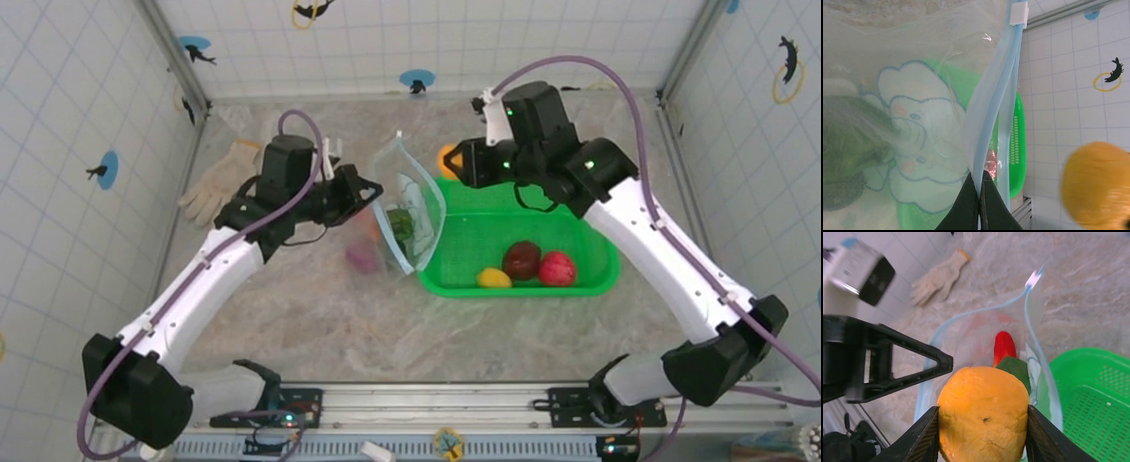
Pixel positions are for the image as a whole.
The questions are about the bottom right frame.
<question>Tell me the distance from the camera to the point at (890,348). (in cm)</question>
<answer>approximately 17 cm</answer>
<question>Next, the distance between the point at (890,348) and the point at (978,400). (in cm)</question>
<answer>approximately 12 cm</answer>
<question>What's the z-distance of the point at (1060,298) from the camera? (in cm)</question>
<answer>approximately 43 cm</answer>
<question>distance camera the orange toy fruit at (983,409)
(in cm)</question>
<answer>approximately 9 cm</answer>
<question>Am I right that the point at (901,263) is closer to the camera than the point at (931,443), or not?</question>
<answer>no</answer>
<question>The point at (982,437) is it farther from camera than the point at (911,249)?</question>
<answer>no</answer>
